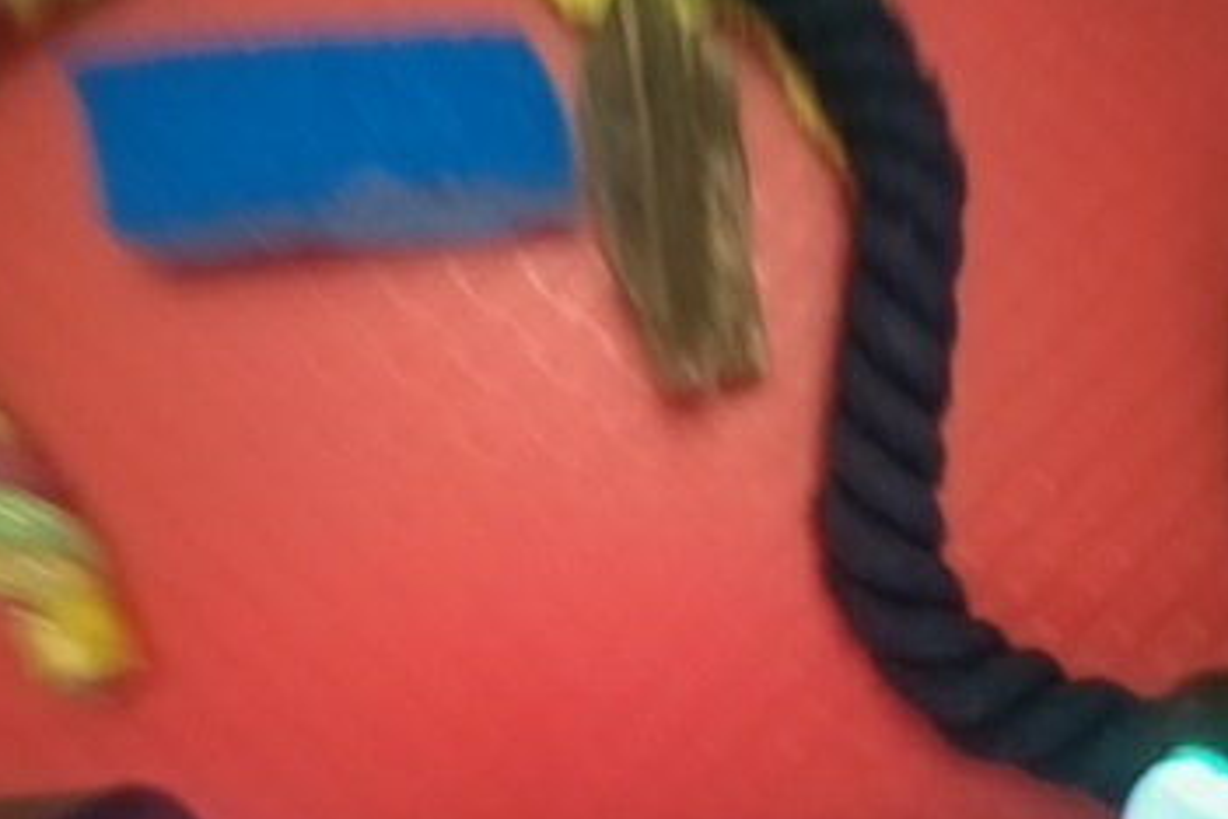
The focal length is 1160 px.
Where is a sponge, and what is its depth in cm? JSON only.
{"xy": [323, 145], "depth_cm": 16.2}
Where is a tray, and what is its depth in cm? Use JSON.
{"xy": [502, 754], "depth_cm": 17.0}
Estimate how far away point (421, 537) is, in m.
0.174
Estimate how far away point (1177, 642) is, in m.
0.175
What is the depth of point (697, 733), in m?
0.172
